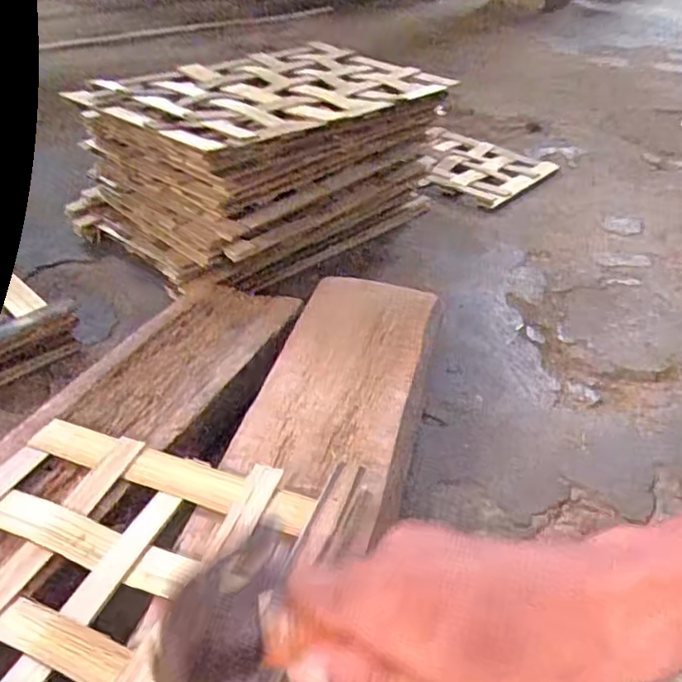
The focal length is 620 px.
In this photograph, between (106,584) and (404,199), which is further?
(404,199)

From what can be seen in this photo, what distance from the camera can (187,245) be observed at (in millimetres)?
614

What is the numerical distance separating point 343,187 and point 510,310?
227 mm

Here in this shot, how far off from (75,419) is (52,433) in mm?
20

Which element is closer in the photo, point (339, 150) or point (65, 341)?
point (65, 341)

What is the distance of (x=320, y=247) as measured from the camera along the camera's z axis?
71.5 cm

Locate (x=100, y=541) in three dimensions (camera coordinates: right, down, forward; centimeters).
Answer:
(-14.3, 11.9, 37.0)

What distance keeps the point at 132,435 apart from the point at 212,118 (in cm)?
29.8

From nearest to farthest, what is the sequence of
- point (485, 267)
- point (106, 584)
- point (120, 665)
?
point (120, 665) → point (106, 584) → point (485, 267)

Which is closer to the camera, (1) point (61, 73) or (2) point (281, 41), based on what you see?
(1) point (61, 73)

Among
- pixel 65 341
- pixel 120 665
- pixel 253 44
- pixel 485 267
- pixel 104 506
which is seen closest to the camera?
pixel 120 665

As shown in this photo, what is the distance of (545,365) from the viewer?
1.965 feet

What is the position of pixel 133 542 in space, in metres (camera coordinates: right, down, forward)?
(-0.124, 0.120, 0.371)

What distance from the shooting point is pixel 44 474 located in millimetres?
412

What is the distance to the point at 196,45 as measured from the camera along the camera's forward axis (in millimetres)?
1571

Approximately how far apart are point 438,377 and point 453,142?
0.604m

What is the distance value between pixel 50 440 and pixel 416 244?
46.8 centimetres

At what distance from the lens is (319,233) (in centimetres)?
70.4

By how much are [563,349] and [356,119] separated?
1.008ft

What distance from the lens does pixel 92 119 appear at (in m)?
0.647

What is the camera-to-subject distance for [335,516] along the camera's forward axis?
0.372m

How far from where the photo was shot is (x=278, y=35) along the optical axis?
166.3 centimetres

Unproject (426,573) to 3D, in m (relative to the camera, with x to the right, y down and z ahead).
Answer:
(0.031, 0.084, 0.225)
